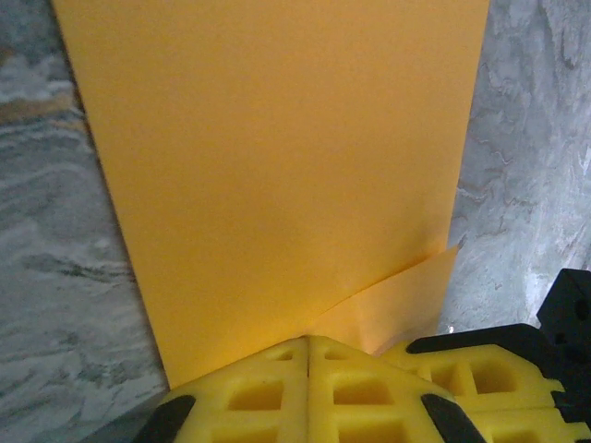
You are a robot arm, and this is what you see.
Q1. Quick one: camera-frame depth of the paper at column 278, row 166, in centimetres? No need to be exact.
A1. Roughly 7 cm from the viewpoint.

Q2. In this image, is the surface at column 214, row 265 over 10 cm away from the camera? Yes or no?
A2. no

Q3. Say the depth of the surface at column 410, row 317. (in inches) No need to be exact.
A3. I'd estimate 5 in.

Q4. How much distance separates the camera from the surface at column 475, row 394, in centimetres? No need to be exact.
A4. Depth: 9 cm.

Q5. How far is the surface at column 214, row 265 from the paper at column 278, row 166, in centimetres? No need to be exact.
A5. That's roughly 2 cm.

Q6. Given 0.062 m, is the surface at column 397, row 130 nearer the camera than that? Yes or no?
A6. no

